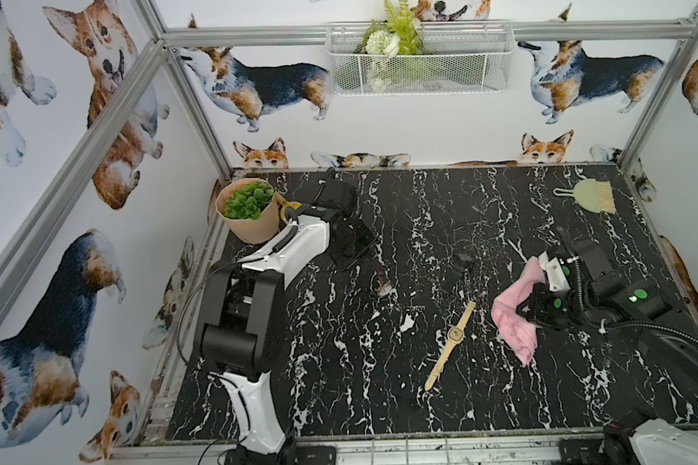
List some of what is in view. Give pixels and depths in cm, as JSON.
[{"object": "terracotta pot green plant", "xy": [249, 206], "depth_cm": 96.8}, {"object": "green fern white flower", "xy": [398, 35], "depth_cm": 83.4}]
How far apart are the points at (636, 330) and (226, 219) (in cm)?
85.3
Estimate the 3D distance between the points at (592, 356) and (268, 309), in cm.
69.9
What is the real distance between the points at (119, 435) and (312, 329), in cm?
39.6
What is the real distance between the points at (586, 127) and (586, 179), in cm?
14.8
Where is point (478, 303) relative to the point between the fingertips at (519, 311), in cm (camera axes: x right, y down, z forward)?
-5.2, 2.3, 16.3
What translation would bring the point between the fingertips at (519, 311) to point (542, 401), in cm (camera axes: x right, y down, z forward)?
5.2, 18.5, 2.9
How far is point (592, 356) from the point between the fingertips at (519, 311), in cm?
22.3
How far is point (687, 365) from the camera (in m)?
0.495
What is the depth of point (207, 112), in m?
1.113
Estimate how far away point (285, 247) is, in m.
0.591
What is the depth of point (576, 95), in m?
1.110
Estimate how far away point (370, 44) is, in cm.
86.7
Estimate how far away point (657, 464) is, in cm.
61.0
